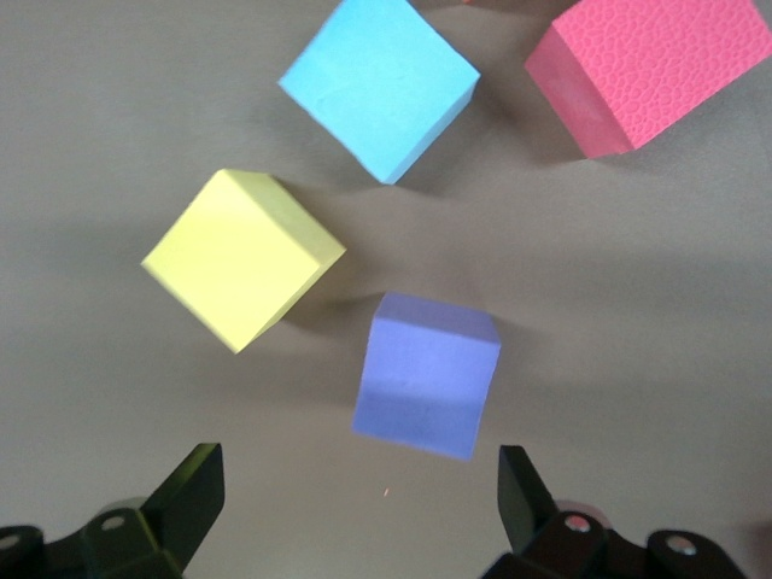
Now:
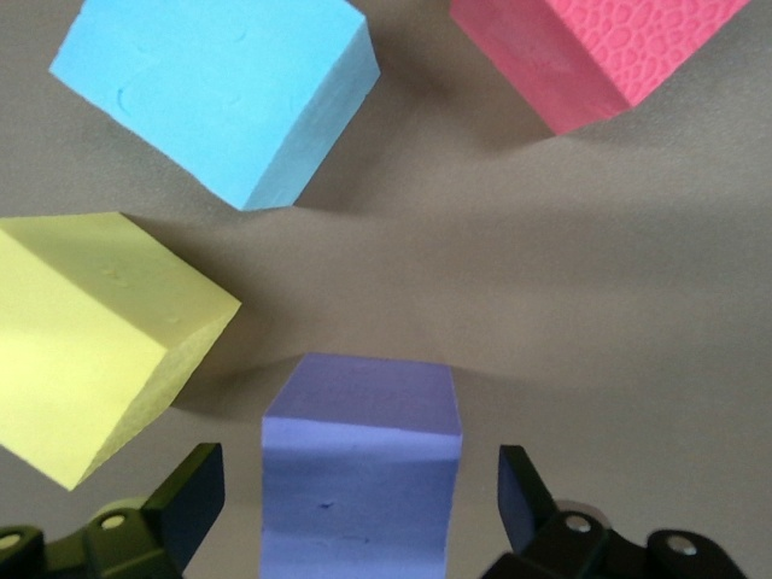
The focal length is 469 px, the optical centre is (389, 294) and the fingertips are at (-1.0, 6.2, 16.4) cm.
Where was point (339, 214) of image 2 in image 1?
[426, 194]
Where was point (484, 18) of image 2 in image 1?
[548, 76]
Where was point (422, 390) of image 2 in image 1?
[472, 321]
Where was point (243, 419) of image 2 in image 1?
[331, 335]
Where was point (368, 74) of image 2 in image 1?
[465, 102]
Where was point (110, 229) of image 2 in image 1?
[271, 184]
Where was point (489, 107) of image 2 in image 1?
[542, 133]
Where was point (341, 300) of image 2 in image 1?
[417, 257]
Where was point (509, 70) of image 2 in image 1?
[560, 111]
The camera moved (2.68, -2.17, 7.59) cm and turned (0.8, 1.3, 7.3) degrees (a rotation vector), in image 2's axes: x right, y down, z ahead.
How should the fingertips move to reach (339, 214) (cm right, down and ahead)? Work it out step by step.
Same point in image 1: (426, 194)
Lens distortion: small
Without the rotation = (426, 194) rotated by (-0.8, -1.3, -7.3) degrees = (403, 198)
Shift in x = 403 - 339 = 64 px
Pixels from centre = 403 - 389 = 14 px
Depth = (focal length * move right - pixels from centre * move ahead) / shift = (469 * 2.68 - 14 * 7.59) / 64 = (1256.92 - 106.26) / 64 = 1150.66 / 64 = 18.0 cm
Right of the camera = (x - centre x) * depth / focal length = (339 - 389) * 18.0 / 469 = -1.9 cm
Down from the camera = (y - centre y) * depth / focal length = (214 - 294) * 18.0 / 469 = -3.1 cm
From the fingertips = (right, down, depth) - fingertips = (-1.9, -3.1, 18.0) - (-1.0, 6.2, 16.4) = (-0.9, -9.3, 1.6) cm
Would the fingertips close on that exact spot? no
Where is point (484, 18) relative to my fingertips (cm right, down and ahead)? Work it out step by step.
Same point in image 1: (548, 76)
Lens distortion: small
Without the rotation = (548, 76) rotated by (-0.8, -1.3, -7.3) degrees = (507, 68)
Shift in y = 68 - 18 = 50 px
Pixels from centre = 68 - 294 = -226 px
Depth = (focal length * move down - pixels from centre * move ahead) / shift = (469 * (-2.17) - (-226) * 7.59) / 50 = (-1017.73 - (-1715.34)) / 50 = 697.61 / 50 = 14.0 cm
Right of the camera = (x - centre x) * depth / focal length = (484 - 389) * 14.0 / 469 = 2.8 cm
Down from the camera = (y - centre y) * depth / focal length = (18 - 294) * 14.0 / 469 = -8.2 cm
From the fingertips = (right, down, depth) - fingertips = (2.8, -8.2, 14.0) - (-1.0, 6.2, 16.4) = (3.8, -14.4, -2.4) cm
Would the fingertips close on that exact spot? no
